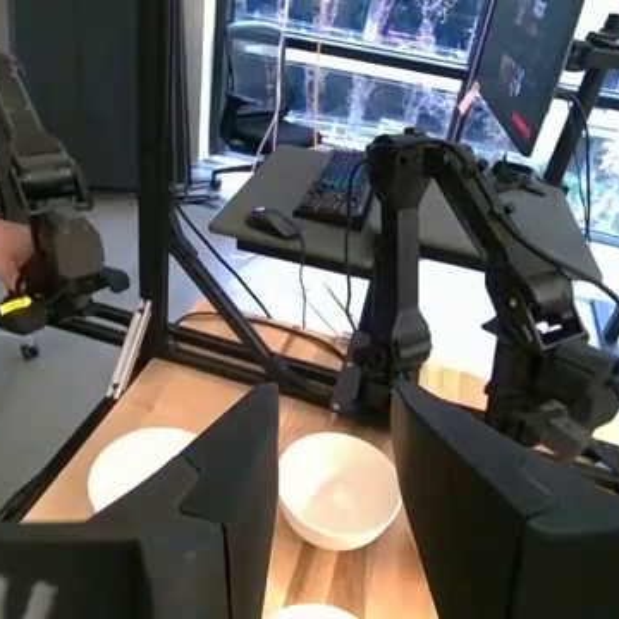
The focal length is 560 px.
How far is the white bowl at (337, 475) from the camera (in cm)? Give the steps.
True size ~ 14.8 cm
Edges: (339, 434), (339, 549)
Apparent size = 549 - 434 = 115 px
Depth = focal length * true size / apparent size = 560 * 14.8 / 115 = 72.1 cm
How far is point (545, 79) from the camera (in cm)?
100.6
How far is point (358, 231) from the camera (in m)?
1.282
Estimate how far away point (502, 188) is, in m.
1.430
